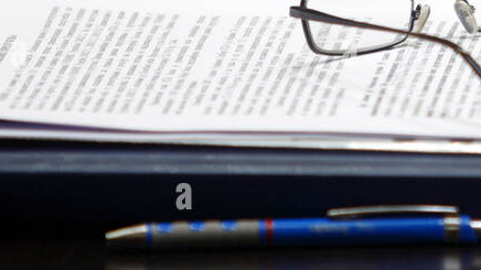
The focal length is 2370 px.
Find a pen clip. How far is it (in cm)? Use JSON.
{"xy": [393, 211], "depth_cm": 80.8}
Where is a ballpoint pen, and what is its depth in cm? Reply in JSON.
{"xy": [317, 230], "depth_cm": 80.7}
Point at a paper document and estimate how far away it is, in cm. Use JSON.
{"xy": [311, 88], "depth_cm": 83.8}
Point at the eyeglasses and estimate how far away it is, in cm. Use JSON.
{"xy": [478, 11], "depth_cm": 88.9}
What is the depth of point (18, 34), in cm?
87.3
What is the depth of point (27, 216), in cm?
81.9
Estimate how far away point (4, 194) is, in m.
0.815
